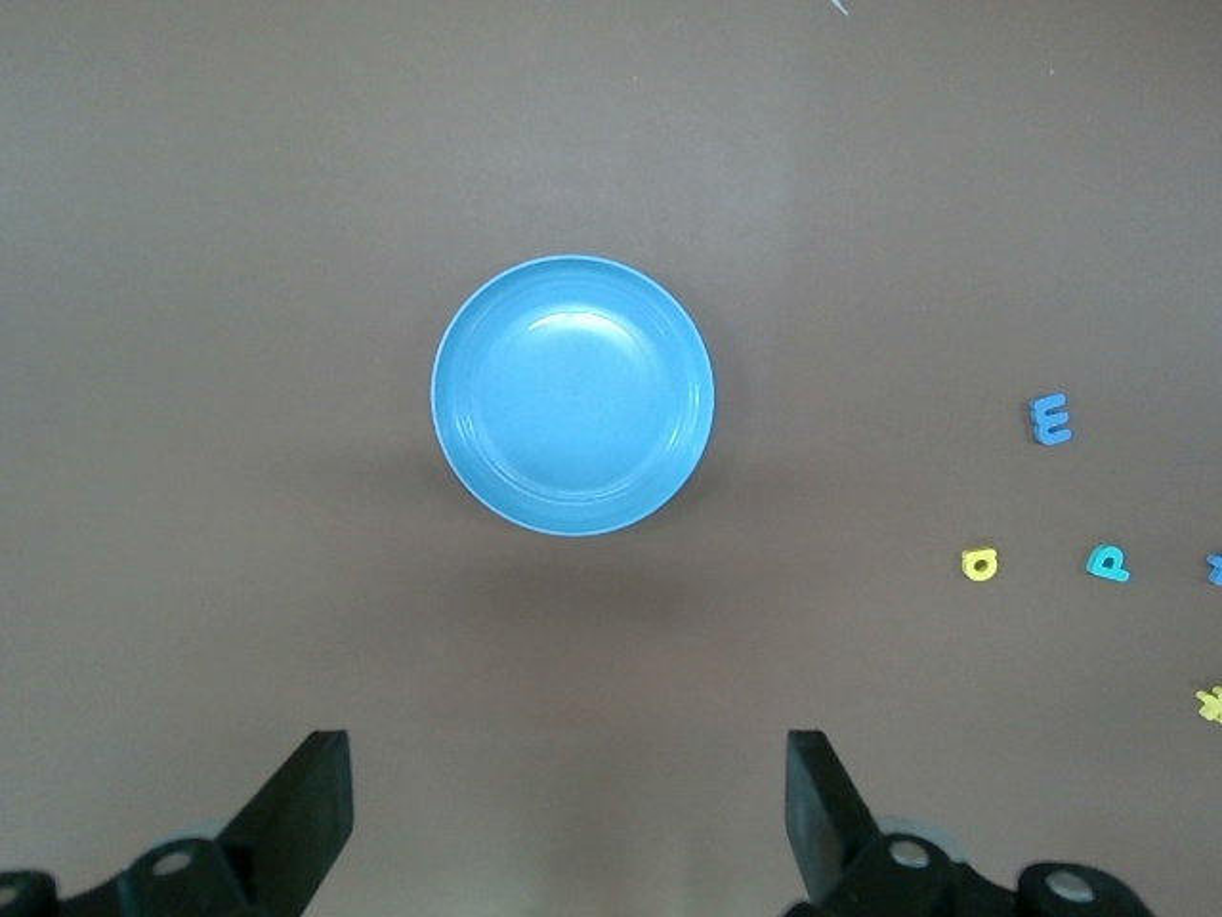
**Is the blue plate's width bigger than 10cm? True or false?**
True.

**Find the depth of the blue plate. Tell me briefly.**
53.3cm or so.

